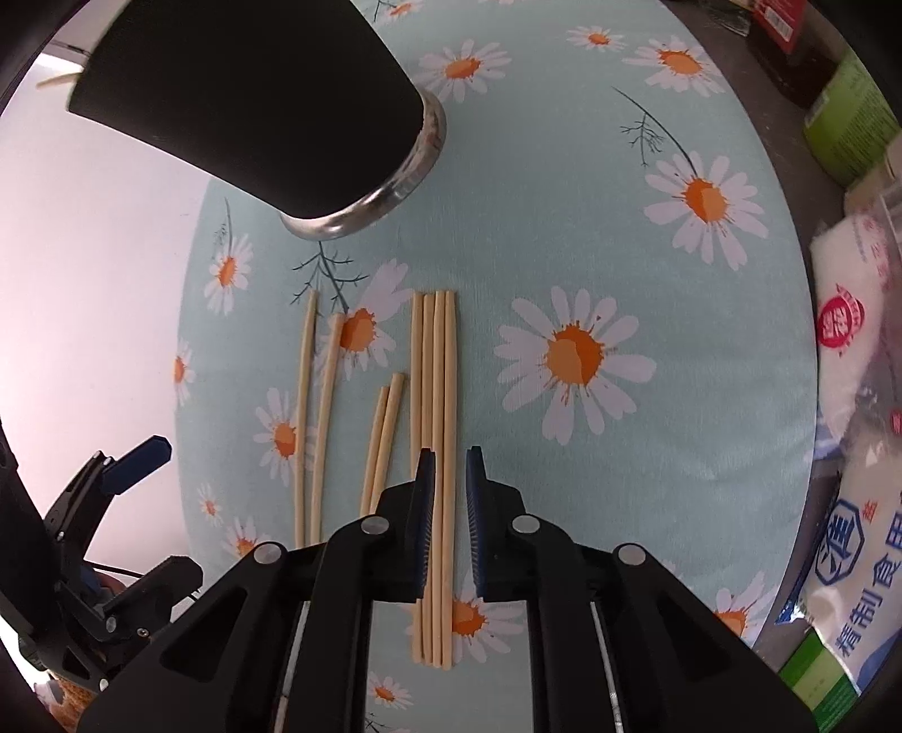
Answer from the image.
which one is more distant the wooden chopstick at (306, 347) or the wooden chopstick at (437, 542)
the wooden chopstick at (306, 347)
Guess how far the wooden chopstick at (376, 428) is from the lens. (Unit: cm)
15.5 centimetres
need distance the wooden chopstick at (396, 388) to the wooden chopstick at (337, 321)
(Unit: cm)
4.6 centimetres
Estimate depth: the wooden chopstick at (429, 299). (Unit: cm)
14.9 centimetres
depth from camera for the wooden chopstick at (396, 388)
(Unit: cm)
15.2 centimetres
